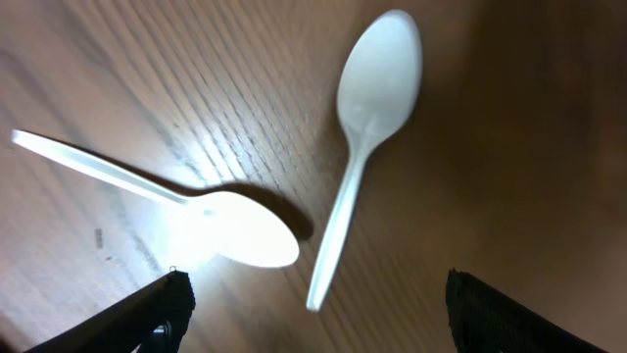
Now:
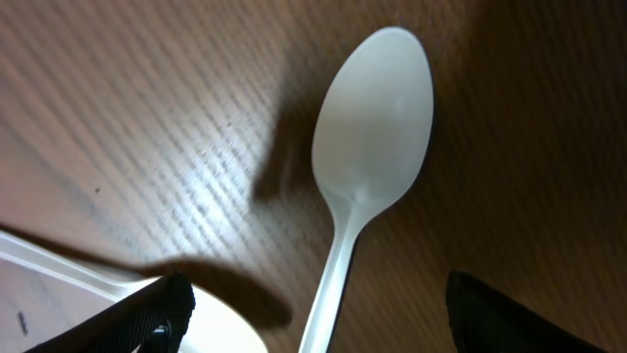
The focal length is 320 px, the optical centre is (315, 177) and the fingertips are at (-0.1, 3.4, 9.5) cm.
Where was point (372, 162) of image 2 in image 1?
[378, 104]
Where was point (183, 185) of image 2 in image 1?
[242, 123]
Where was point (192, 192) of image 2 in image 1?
[247, 128]
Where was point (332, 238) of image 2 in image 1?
[348, 161]
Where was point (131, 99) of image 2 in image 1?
[210, 57]
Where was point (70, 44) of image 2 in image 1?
[170, 16]
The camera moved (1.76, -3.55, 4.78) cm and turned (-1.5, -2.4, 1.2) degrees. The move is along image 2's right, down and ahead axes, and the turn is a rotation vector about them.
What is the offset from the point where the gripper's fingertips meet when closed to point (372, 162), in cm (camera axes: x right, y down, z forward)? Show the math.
In image 1: (378, 104)
Lens distortion: small
Corrected for the turn = (378, 104) rotated by (1.5, 2.4, -1.2) degrees = (391, 93)
Shift in y = 93 - 162 = -69 px
Pixels from centre = 93 - 177 = -84 px
Depth = (focal length × move down - pixels from centre × move ahead) / shift = (320 × (-3.55) - (-84) × 4.78) / (-69) = (-1136 - (-401.52)) / (-69) = -734.48 / (-69) = 10.6 cm
Right of the camera = (x - centre x) × depth / focal length = (372 - 315) × 10.6 / 320 = 1.9 cm
Down from the camera = (y - centre y) × depth / focal length = (162 - 177) × 10.6 / 320 = -0.5 cm
From the fingertips = (right, down, depth) - fingertips = (1.9, -0.5, 10.6) - (-0.1, 3.4, 9.5) = (2.0, -3.9, 1.1) cm
Between the fingers? no
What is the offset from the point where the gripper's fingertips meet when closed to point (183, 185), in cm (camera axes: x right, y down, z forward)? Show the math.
In image 1: (242, 123)
Lens distortion: small
Corrected for the turn = (242, 123) rotated by (1.5, 2.4, -1.2) degrees = (254, 116)
Shift in x = 254 - 183 = 71 px
Pixels from centre = 254 - 315 = -61 px
Depth = (focal length × move right - pixels from centre × move ahead) / shift = (320 × 1.76 - (-61) × 4.78) / 71 = (563.2 - (-291.58)) / 71 = 854.78 / 71 = 12.0 cm
Right of the camera = (x - centre x) × depth / focal length = (183 - 315) × 12.0 / 320 = -5.0 cm
Down from the camera = (y - centre y) × depth / focal length = (185 - 177) × 12.0 / 320 = 0.3 cm
From the fingertips = (right, down, depth) - fingertips = (-5.0, 0.3, 12.0) - (-0.1, 3.4, 9.5) = (-4.9, -3.1, 2.5) cm
Between the fingers? no
